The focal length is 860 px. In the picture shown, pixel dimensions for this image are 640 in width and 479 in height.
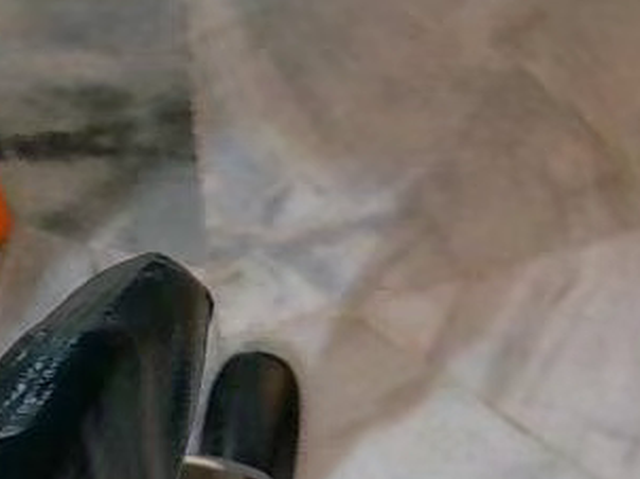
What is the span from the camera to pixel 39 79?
659mm

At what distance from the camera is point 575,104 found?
65.8 centimetres

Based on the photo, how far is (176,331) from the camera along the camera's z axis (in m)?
0.093

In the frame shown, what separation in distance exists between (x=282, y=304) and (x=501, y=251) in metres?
0.170

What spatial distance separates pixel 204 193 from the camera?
0.652 meters

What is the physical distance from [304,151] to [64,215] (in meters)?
0.180

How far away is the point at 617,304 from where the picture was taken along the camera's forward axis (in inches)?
25.59

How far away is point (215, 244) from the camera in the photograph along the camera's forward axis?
0.650m

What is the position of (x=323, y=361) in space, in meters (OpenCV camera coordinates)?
(0.003, 0.091, 0.644)

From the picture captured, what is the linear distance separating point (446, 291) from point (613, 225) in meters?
0.142

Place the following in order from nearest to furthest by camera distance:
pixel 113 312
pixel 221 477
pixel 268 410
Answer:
1. pixel 113 312
2. pixel 221 477
3. pixel 268 410

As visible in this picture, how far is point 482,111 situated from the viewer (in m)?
0.657

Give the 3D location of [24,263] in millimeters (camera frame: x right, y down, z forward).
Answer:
(-212, 18, 649)

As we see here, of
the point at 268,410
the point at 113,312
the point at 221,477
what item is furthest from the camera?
the point at 268,410

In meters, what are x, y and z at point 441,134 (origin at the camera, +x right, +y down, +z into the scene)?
(0.094, -0.080, 0.656)

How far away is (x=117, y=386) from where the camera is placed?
0.075 meters

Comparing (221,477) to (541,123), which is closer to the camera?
(221,477)

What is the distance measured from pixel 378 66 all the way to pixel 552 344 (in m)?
0.250

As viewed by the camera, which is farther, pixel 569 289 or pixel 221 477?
pixel 569 289

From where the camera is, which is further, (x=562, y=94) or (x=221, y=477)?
(x=562, y=94)

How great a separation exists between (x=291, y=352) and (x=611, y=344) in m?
0.247

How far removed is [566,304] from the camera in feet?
2.130
